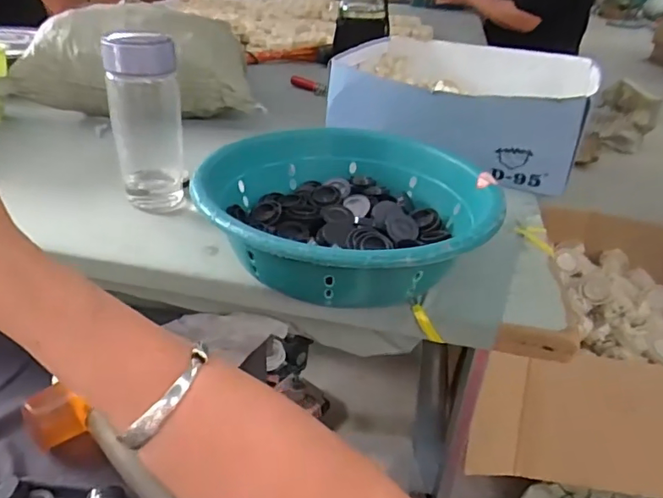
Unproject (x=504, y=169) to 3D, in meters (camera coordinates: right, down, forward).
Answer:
(0.214, -0.098, 0.658)

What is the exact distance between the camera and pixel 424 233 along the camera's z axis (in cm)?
50.0

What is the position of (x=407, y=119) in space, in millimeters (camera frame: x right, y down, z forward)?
(96, -165, 672)

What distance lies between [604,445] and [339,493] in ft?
4.197

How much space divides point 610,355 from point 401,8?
58.01 inches

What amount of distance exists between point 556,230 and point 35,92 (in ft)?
4.309

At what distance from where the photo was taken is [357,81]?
27.07 inches

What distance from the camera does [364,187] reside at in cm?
56.4

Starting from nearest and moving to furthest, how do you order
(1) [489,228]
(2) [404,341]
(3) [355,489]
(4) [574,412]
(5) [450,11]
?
(3) [355,489] < (1) [489,228] < (2) [404,341] < (4) [574,412] < (5) [450,11]

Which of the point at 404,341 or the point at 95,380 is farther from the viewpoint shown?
the point at 404,341

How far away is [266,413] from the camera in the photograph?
252 millimetres

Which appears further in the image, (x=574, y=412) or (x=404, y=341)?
(x=574, y=412)

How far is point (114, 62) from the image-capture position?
0.493 meters

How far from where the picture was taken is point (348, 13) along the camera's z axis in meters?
0.960

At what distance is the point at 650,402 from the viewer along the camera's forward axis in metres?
1.170

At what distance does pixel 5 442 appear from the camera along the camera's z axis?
0.520 m

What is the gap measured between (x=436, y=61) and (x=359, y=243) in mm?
558

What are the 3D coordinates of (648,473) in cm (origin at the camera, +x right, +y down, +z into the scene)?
(74.1, 52.5, 126.2)

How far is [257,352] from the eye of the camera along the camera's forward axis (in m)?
0.655

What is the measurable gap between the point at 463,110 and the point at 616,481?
1.138 metres

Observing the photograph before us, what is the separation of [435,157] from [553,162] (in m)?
0.210

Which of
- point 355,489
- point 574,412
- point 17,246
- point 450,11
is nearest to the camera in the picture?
point 17,246

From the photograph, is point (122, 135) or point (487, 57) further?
point (487, 57)
